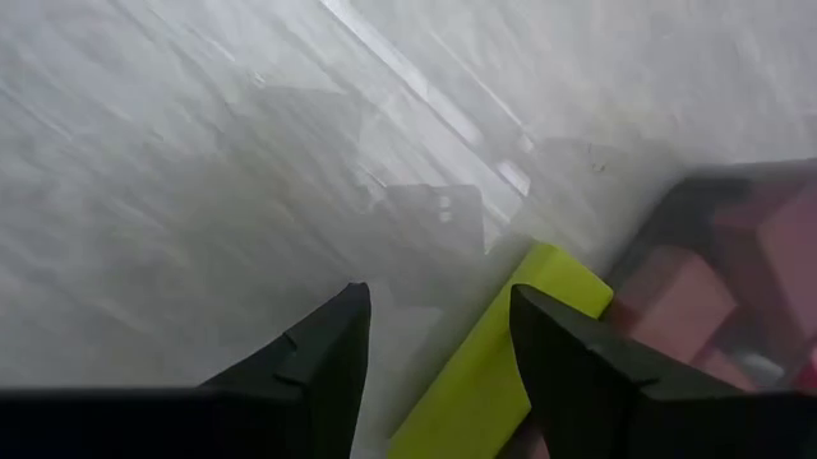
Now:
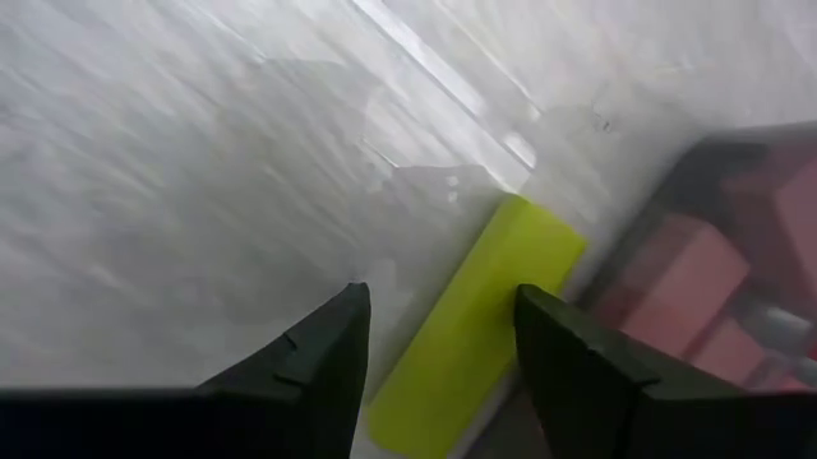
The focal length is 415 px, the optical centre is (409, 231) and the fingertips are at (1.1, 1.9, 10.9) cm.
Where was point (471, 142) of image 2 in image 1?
[464, 167]
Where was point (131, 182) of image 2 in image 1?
[141, 215]
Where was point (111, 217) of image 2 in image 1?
[121, 250]
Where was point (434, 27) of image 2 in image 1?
[429, 59]
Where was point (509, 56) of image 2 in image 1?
[503, 89]
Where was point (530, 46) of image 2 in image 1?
[522, 80]
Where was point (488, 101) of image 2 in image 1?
[481, 130]
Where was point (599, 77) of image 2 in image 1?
[589, 111]
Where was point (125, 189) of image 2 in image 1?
[135, 222]
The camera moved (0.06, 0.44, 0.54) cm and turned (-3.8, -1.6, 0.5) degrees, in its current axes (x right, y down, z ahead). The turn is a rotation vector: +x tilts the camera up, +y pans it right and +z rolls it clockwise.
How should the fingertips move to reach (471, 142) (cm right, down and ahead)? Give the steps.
In image 1: (464, 167)
Lens distortion: small
Corrected for the turn = (464, 167) rotated by (3.8, 1.6, -0.5) degrees = (476, 138)
Shift in x = 476 − 471 = 5 px, too small to triangulate
Depth ≈ 11.2 cm
Right of the camera = (x − centre x) × depth / focal length = (471 − 409) × 11.2 / 415 = 1.7 cm
Down from the camera = (y − centre y) × depth / focal length = (142 − 231) × 11.2 / 415 = -2.4 cm
From the fingertips = (right, down, depth) − fingertips = (1.7, -2.4, 11.2) − (1.1, 1.9, 10.9) = (0.6, -4.3, 0.3) cm
Between the fingers? no
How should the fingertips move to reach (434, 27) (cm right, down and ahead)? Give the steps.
In image 1: (429, 59)
Lens distortion: small
Corrected for the turn = (429, 59) rotated by (3.8, 1.6, -0.5) degrees = (440, 25)
Shift in x = 440 − 434 = 6 px, too small to triangulate
Depth ≈ 10.3 cm
Right of the camera = (x − centre x) × depth / focal length = (434 − 409) × 10.3 / 415 = 0.6 cm
Down from the camera = (y − centre y) × depth / focal length = (27 − 231) × 10.3 / 415 = -5.1 cm
From the fingertips = (right, down, depth) − fingertips = (0.6, -5.1, 10.3) − (1.1, 1.9, 10.9) = (-0.5, -7.0, -0.6) cm
Between the fingers? no
